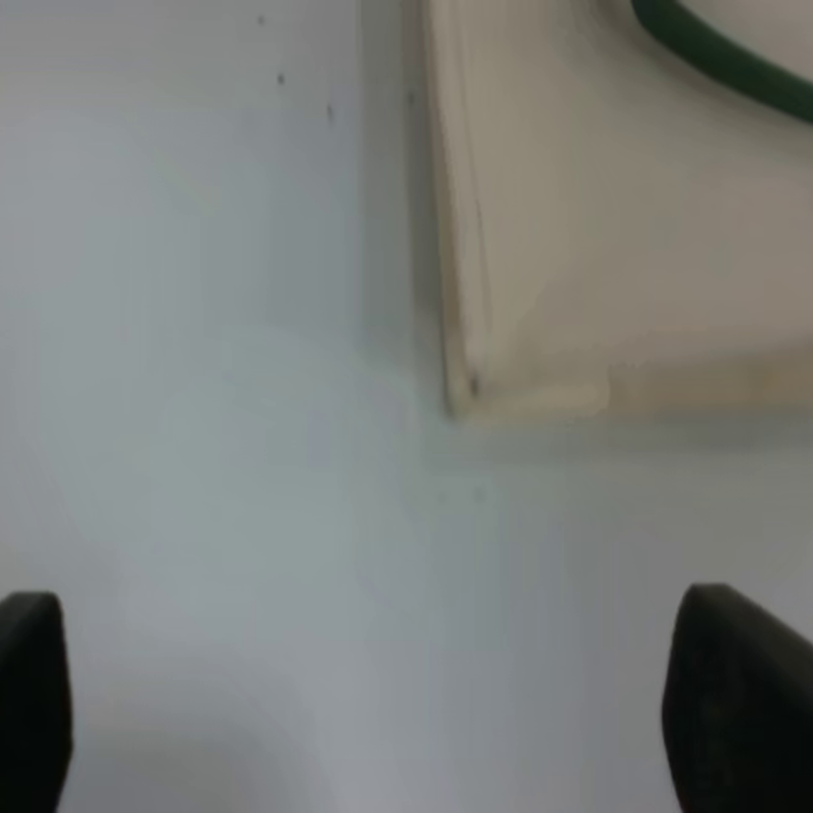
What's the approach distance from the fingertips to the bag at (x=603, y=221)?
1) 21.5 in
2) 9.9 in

2

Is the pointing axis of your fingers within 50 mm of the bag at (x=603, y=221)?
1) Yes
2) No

2

